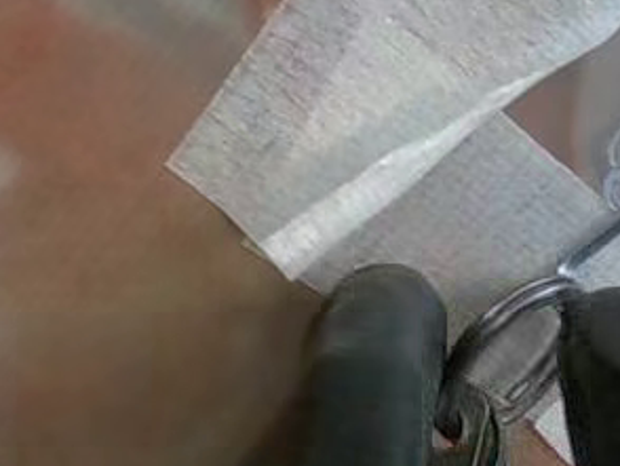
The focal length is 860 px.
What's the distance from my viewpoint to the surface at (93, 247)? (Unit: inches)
4.0 in from the camera.
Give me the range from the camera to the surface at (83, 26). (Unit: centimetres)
The camera is 9.1 cm from the surface at (83, 26).
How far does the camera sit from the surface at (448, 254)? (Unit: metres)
Close to 0.110 m.
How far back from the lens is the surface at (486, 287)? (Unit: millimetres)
About 113 mm from the camera.
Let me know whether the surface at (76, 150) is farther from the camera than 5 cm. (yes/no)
yes
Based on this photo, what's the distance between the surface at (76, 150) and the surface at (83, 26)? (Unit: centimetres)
I'd say 1.3 cm.
